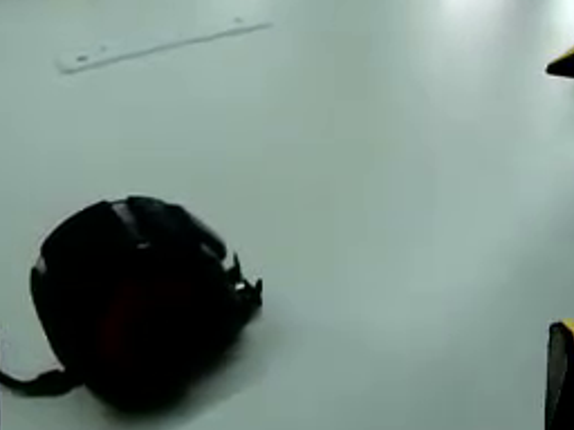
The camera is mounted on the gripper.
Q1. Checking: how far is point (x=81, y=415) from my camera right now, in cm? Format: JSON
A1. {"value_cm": 20.8}

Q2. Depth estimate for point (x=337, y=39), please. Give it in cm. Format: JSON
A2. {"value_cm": 62.7}

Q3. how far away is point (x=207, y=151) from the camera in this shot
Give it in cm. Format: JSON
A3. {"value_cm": 39.2}

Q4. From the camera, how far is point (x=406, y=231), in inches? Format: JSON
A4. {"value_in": 12.7}

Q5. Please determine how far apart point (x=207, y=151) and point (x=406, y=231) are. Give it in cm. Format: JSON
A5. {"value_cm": 17.8}

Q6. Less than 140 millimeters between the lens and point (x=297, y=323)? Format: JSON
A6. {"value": false}

